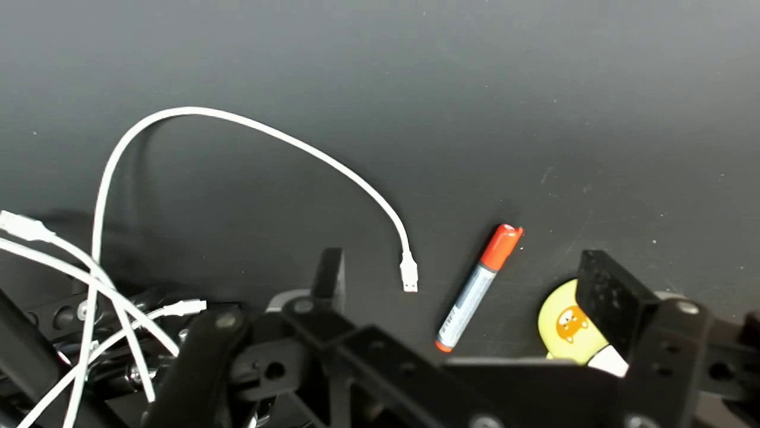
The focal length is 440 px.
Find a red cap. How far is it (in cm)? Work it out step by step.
Location: (507, 235)
Edge pixels: (489, 268), (512, 227)
Apparent size = √((512 − 489)² + (268 − 227)²) = 47 px
Real size ≈ 4.0 cm
Distance from the camera = focal length × real size ÷ apparent size = 440 × 4.0 ÷ 47 = 37.4 cm
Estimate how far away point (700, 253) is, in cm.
40.0
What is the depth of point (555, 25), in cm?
30.6
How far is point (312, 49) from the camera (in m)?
0.30
